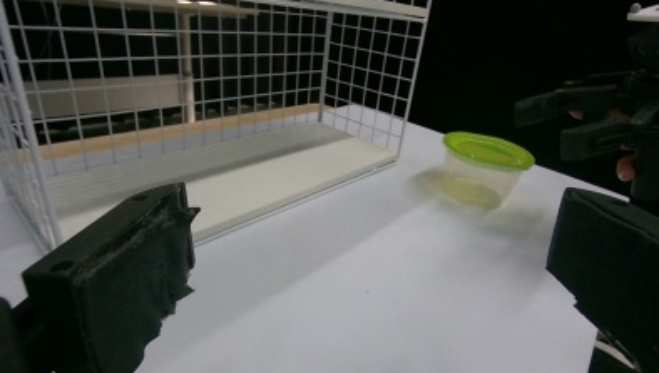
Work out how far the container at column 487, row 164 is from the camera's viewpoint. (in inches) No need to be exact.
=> 15 in.
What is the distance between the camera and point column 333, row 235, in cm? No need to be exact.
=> 34 cm.
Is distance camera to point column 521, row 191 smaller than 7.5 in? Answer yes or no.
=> No.
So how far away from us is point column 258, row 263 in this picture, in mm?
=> 293 mm.
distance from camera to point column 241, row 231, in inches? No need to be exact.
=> 13 in.
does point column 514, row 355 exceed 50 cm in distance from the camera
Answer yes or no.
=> No.
